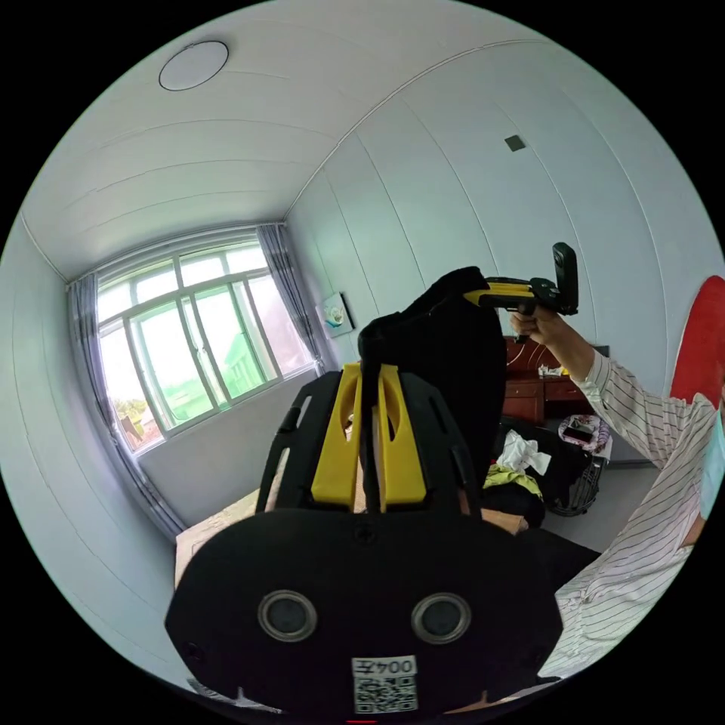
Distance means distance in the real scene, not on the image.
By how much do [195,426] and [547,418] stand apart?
331.4cm

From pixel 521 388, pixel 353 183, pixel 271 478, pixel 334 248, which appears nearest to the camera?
pixel 271 478

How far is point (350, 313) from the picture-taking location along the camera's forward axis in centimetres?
252.1

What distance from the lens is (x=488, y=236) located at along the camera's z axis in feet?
3.941

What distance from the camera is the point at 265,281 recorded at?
8.908 feet

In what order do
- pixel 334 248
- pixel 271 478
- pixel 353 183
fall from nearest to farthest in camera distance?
pixel 271 478, pixel 353 183, pixel 334 248

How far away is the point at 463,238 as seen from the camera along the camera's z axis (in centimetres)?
133.3

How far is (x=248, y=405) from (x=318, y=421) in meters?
2.719

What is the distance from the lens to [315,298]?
288.7 cm

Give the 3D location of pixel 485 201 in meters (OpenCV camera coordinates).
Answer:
(0.862, -1.203, 1.093)

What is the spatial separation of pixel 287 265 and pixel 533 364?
3.113m

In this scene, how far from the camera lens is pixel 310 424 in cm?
8.3

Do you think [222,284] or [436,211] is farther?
[222,284]

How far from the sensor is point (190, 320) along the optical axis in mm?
2058

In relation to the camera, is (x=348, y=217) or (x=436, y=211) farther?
(x=348, y=217)

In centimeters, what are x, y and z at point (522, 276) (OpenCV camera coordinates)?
(109.7, -64.5, 116.3)

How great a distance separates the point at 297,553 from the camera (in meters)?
0.040

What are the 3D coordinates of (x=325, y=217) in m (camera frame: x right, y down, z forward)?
(-0.464, -1.814, 2.142)

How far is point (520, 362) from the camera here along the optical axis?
1.322 meters

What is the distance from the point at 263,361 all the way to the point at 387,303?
70.62 inches

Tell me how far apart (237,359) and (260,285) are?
1.089 meters

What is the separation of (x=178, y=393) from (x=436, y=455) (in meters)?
2.886
